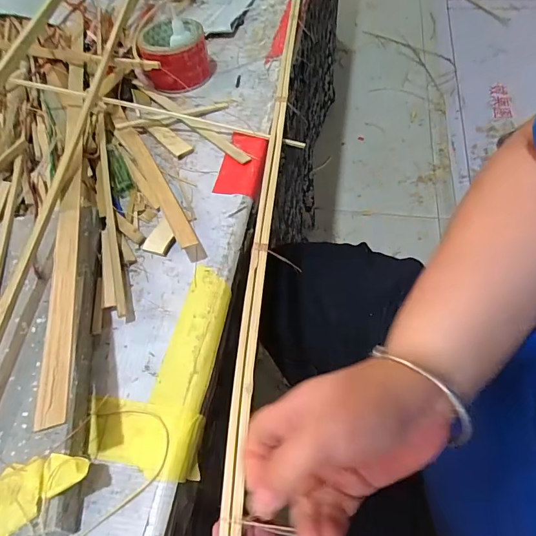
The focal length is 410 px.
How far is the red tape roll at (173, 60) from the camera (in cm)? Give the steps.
Edge pixels: (170, 18), (170, 93)
Physical size ≈ 10.5 cm
Apparent size = 93 − 18 = 75 px
Distance = focal length × physical size ÷ apparent size = 410 × 10.5 ÷ 75 = 57.4 cm
